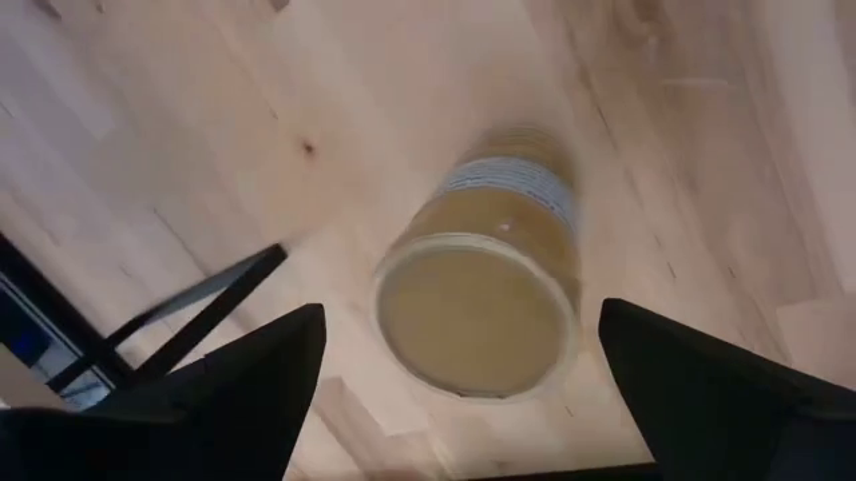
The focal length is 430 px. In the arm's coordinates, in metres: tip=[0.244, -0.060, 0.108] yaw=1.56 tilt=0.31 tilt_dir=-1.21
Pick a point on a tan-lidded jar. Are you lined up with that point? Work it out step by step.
Tan-lidded jar: pixel (476, 285)
Where the gripper would land: (475, 309)
Gap right in the picture: about 0.001 m
Gap up in the picture: about 0.007 m
Picture right, in the arm's axes = (cos(yaw), sin(yaw)) = (cos(1.56), sin(1.56)) = (0.011, 1.000)
Picture up, in the arm's axes = (-sin(yaw), cos(yaw)) = (-1.000, 0.011)
Move = gap right * picture right + gap up * picture up = 0.001 * (0.011, 1.000) + 0.007 * (-1.000, 0.011) = (-0.007, 0.001) m
New position = tip + move = (0.244, -0.060) + (-0.007, 0.001) = (0.237, -0.059) m
Distance to move = sqrt((-0.007)^2 + 0.001^2) = 0.007 m
Lined up (within 0.02 m)? 0.007 < 0.02, so yes
